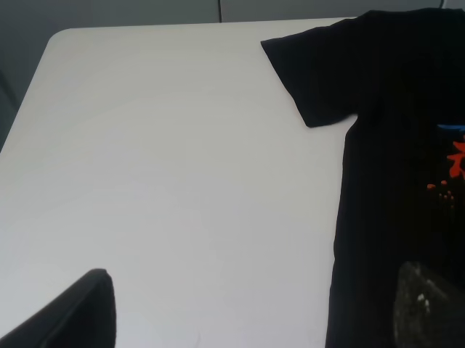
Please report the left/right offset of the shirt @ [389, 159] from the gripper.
160 millimetres right
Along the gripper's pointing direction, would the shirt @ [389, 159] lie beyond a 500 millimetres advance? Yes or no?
no
